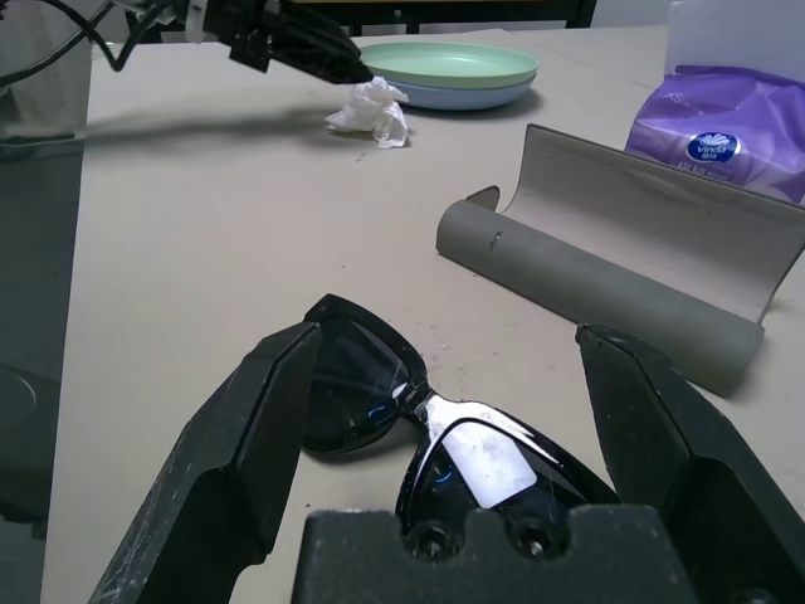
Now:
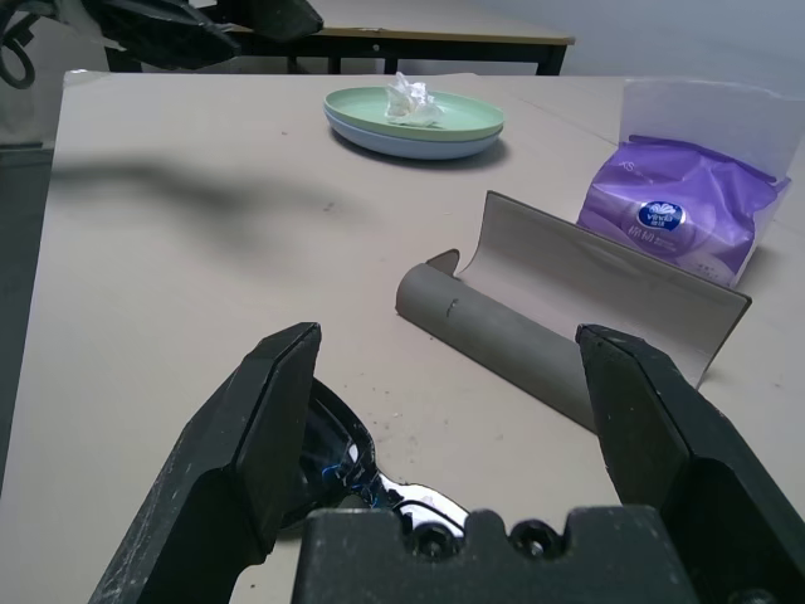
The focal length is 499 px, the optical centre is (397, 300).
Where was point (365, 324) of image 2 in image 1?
[406, 263]
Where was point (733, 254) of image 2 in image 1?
[795, 183]
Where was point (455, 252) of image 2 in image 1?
[495, 189]
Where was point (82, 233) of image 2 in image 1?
[118, 188]
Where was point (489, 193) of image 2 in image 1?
[530, 126]
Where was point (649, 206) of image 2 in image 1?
[700, 139]
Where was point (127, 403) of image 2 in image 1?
[173, 339]
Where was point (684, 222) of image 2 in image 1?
[739, 152]
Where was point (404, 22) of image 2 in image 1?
out of view
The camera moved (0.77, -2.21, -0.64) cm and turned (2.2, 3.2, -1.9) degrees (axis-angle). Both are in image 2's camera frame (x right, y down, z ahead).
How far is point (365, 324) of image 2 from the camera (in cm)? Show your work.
Same point in image 1: (406, 263)
Lens distortion: small
With the camera's turn undone = (406, 263) rotated by (-2.2, -3.2, 1.9) degrees = (379, 282)
Shift in y = 282 − 324 = -42 px
Pixels from centre = 282 − 300 = -18 px
Depth = (focal length × move down − pixels from centre × move ahead) ÷ shift = (499 × (-2.21) − (-18) × (-0.64)) ÷ (-42) = (-1102.79 − 11.52) ÷ (-42) = -1114.31 ÷ (-42) = 26.5 cm
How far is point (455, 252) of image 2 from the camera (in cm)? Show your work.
Same point in image 1: (495, 189)
Lens distortion: small
With the camera's turn undone = (495, 189) rotated by (-2.2, -3.2, 1.9) degrees = (469, 213)
Shift in y = 213 − 252 = -39 px
Pixels from centre = 213 − 300 = -87 px
Depth = (focal length × move down − pixels from centre × move ahead) ÷ shift = (499 × (-2.21) − (-87) × (-0.64)) ÷ (-39) = (-1102.79 − 55.68) ÷ (-39) = -1158.47 ÷ (-39) = 29.7 cm
